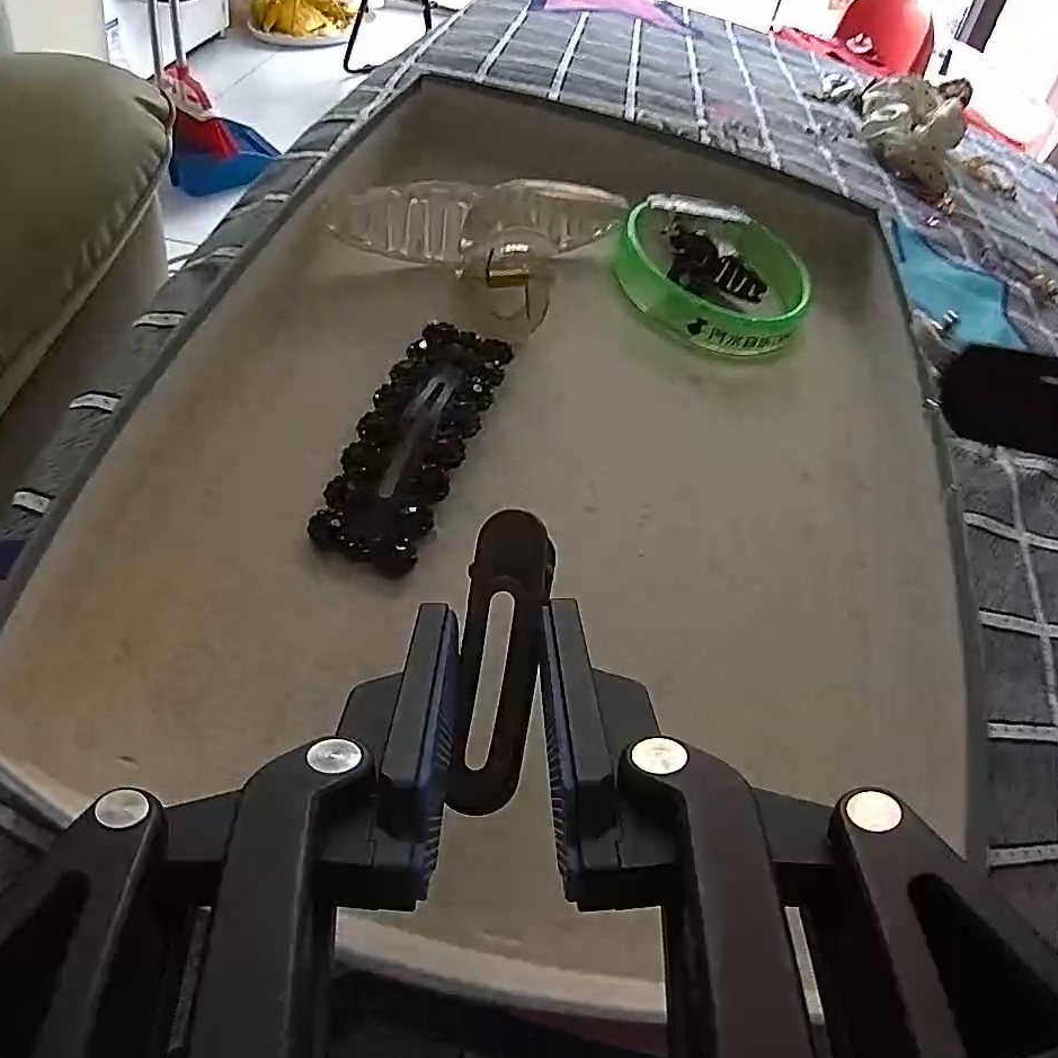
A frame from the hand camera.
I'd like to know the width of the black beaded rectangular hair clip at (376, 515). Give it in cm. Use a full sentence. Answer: The span of the black beaded rectangular hair clip at (376, 515) from edge to edge is 2.7cm.
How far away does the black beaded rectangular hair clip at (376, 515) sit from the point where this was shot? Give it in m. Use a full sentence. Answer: The black beaded rectangular hair clip at (376, 515) lies at roughly 0.165m from the camera.
